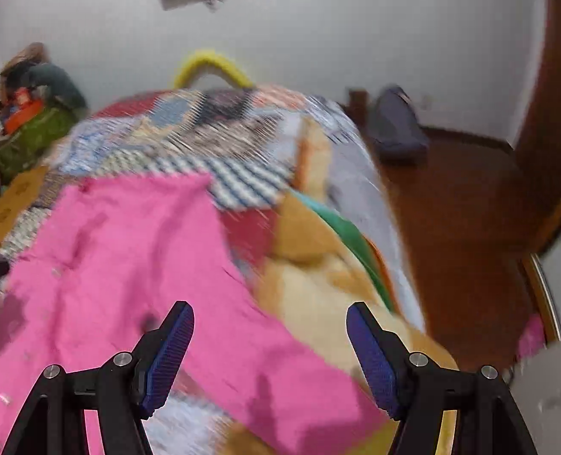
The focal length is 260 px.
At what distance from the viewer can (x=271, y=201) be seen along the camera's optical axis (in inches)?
11.58

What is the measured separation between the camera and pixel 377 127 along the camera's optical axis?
1.174 m

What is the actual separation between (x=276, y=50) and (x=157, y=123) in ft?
2.980

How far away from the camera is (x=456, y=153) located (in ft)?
4.503

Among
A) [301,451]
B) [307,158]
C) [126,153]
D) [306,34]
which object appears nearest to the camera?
[301,451]

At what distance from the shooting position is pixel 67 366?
167 mm

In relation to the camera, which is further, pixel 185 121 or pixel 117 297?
pixel 185 121

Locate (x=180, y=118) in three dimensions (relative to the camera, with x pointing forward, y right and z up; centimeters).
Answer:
(60.2, -25.3, 28.4)

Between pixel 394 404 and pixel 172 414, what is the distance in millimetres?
200

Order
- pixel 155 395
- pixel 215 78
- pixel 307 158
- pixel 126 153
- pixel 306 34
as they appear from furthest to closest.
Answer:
pixel 215 78
pixel 306 34
pixel 126 153
pixel 307 158
pixel 155 395

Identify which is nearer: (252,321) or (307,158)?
(252,321)

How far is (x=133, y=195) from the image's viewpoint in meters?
0.319

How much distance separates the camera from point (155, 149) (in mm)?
428

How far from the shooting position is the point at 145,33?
3.296ft

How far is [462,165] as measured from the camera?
1.296 meters

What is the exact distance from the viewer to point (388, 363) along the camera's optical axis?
0.071 metres

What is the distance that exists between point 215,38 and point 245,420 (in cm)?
149.6

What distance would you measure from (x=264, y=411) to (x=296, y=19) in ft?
4.814

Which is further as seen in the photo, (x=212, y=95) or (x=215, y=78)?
(x=215, y=78)

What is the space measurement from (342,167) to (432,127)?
1.458 metres

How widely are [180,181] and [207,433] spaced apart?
0.296 metres

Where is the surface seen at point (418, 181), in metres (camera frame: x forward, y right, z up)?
(1.186, 0.694, 0.237)

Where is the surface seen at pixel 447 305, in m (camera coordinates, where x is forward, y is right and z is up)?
(0.766, 0.591, -0.265)
